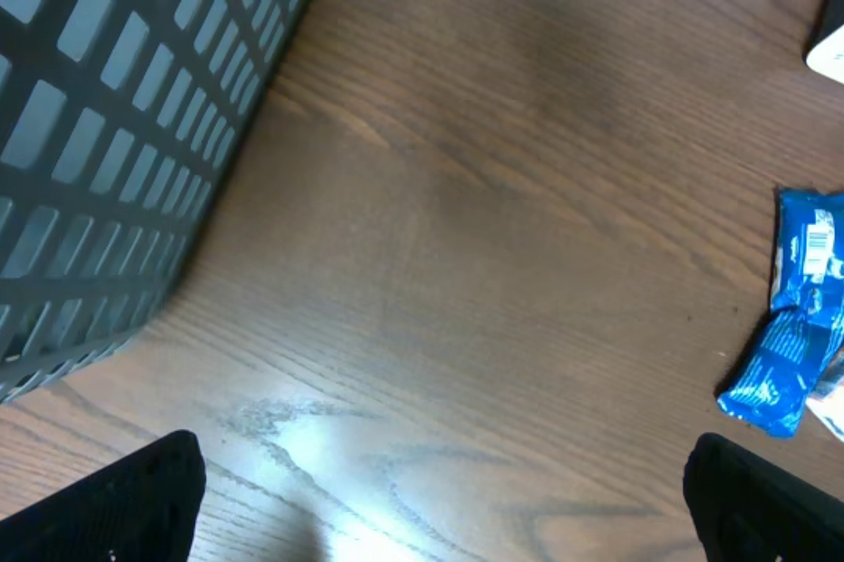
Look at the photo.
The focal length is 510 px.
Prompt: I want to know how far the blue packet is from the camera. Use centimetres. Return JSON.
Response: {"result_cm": 36.7}

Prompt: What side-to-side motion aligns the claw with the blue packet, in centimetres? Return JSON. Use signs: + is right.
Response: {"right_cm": 26.6}

